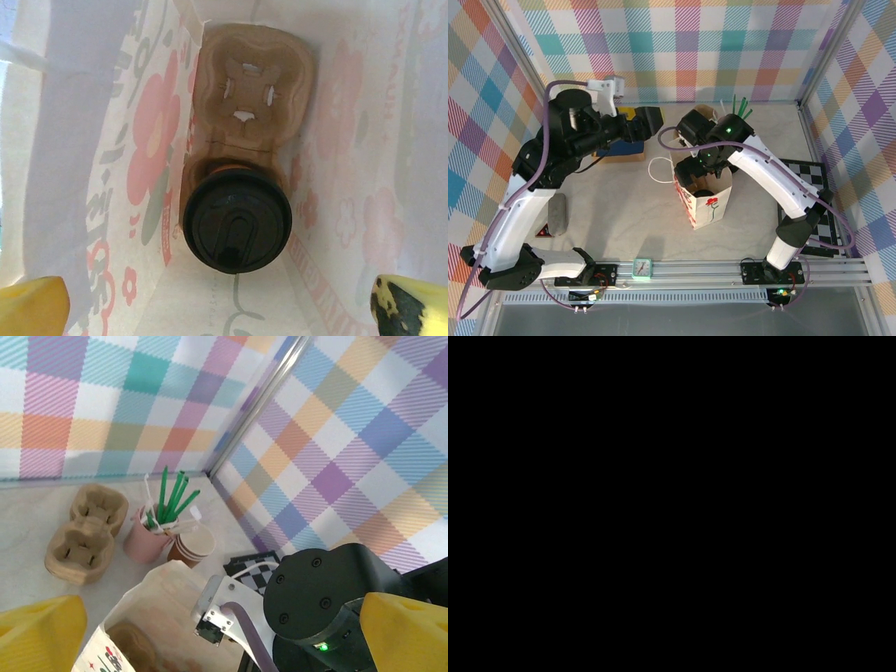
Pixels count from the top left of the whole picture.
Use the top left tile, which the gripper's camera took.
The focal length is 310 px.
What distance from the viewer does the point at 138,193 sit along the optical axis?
195mm

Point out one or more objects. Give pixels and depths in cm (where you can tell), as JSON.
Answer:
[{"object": "white flowered paper bag", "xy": [124, 143]}, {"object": "takeout coffee", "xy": [238, 220], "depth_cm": 23.9}, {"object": "brown cardboard carrier", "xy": [253, 88], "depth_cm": 32.4}]

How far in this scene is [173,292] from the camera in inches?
8.69

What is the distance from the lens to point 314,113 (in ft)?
0.914

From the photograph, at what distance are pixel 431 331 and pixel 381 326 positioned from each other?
0.022 metres

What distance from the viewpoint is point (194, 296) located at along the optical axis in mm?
219

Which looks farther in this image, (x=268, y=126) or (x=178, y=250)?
(x=268, y=126)

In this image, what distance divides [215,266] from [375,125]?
155 millimetres

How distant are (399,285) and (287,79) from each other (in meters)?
0.249

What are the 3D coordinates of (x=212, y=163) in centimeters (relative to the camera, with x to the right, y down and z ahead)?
(-1.2, -0.4, 31.1)

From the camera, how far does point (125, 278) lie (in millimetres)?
179

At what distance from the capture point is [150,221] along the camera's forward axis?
222mm

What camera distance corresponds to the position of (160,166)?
233 millimetres

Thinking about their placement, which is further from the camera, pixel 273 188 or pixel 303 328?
pixel 273 188

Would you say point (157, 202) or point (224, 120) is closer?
point (157, 202)

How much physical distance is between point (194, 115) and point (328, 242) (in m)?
0.172

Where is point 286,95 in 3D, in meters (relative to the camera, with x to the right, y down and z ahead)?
(0.060, -0.069, 0.299)

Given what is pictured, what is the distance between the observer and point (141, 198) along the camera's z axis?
0.201 m
